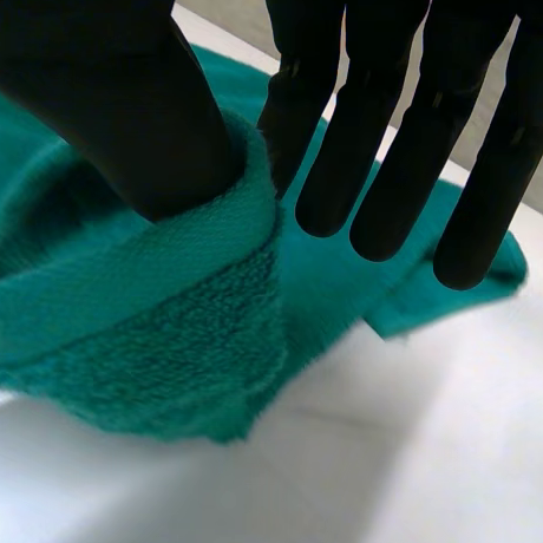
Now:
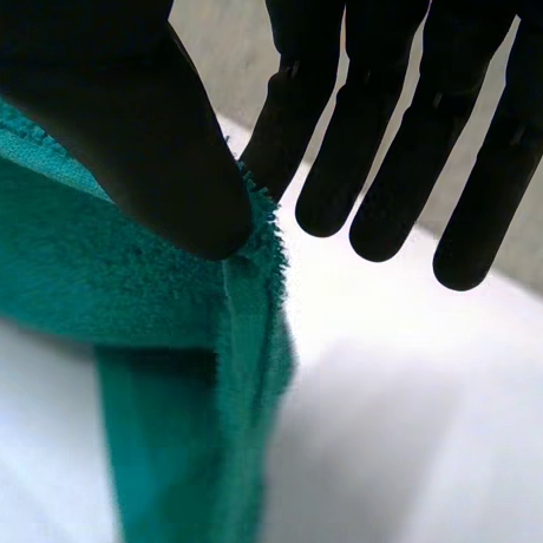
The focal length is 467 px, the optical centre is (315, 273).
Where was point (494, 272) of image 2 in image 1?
out of view
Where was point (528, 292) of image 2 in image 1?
out of view
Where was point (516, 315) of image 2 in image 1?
out of view
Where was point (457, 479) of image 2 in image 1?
out of view
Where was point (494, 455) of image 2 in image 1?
out of view
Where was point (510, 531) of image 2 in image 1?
out of view
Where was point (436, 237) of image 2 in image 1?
hidden
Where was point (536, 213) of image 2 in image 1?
out of view
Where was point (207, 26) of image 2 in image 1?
out of view
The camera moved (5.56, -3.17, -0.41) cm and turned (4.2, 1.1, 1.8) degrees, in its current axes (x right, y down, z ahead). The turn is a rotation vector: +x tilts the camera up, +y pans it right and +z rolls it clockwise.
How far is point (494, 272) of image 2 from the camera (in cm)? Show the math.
In image 1: out of view, so can't triangulate
Estimated depth ≈ 59.2 cm
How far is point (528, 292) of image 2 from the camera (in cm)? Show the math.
In image 1: out of view, so can't triangulate
Estimated depth ≈ 57.1 cm
